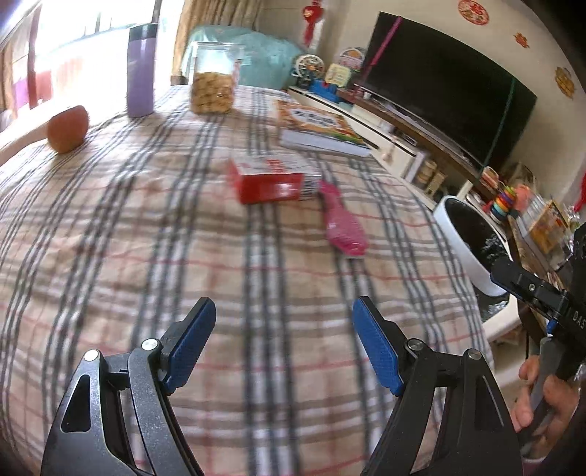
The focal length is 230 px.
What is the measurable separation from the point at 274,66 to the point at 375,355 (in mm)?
1946

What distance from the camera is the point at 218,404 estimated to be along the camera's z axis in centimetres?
10.5

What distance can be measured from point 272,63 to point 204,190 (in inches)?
70.23

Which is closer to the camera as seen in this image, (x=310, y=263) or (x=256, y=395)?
(x=256, y=395)

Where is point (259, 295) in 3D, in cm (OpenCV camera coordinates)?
(-1.6, 4.0, 16.2)

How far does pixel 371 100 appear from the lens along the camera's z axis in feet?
4.194

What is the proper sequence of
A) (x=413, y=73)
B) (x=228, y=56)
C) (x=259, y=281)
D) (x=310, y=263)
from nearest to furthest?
(x=259, y=281), (x=310, y=263), (x=228, y=56), (x=413, y=73)

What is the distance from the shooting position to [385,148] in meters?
1.256

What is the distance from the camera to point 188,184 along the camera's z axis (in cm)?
21.5

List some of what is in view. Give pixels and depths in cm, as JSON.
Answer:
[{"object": "plaid cloth", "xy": [147, 238], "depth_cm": 16.9}, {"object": "pink plastic bottle", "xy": [342, 223], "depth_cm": 20.8}, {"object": "book", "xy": [319, 128], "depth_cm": 35.1}, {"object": "red carton", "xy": [271, 179], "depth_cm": 20.5}]

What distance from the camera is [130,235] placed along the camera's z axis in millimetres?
165

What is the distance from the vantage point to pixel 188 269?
162mm

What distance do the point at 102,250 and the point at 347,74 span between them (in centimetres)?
185.9

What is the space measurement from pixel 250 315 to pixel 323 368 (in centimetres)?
6.3

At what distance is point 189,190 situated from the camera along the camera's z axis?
0.673ft

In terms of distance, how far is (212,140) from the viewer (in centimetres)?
29.4

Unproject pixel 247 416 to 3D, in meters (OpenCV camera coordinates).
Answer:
(-0.020, 0.105, 0.104)

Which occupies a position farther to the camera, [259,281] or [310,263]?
[310,263]
